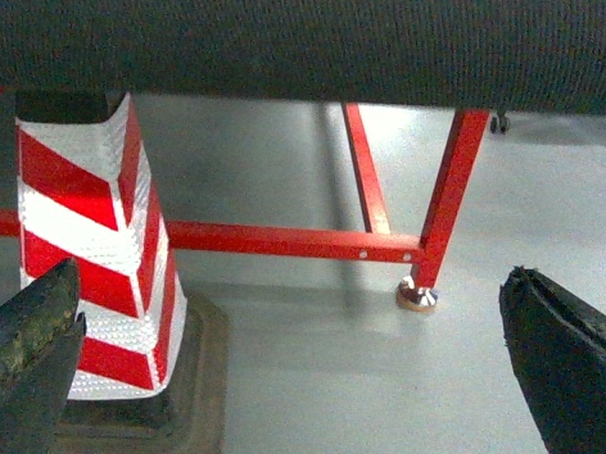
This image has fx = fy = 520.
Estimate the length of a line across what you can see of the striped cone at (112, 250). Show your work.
True span ≈ 19.4 cm
Opposite edges: (20, 275), (165, 236)
Span in pixels = √((165 - 20)² + (275 - 236)²) = 150 px
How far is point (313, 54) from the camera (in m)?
0.134
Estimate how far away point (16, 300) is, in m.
0.084
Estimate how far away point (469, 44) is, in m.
0.132
